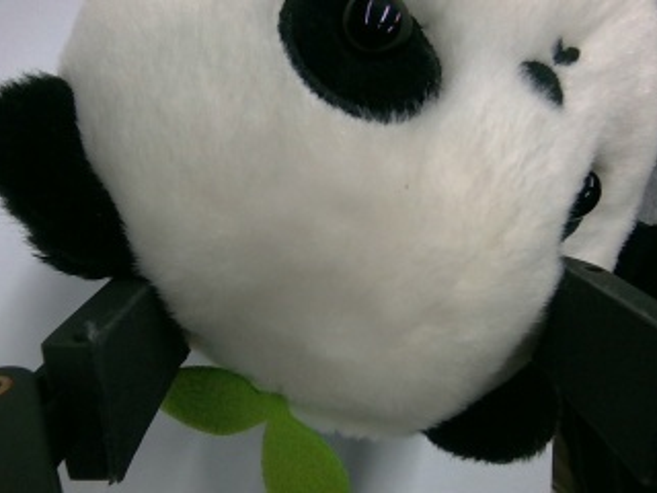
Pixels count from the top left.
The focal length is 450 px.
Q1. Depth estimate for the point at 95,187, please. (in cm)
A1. About 7.6 cm.

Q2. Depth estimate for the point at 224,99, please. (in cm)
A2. About 6.6 cm.

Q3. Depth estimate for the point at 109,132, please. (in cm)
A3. About 7.0 cm.

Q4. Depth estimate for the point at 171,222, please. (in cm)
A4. About 7.3 cm.

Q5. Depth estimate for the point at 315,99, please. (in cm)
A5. About 6.6 cm.

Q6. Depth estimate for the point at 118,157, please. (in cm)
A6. About 7.1 cm.

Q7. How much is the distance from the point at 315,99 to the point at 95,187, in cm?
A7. About 4.1 cm.

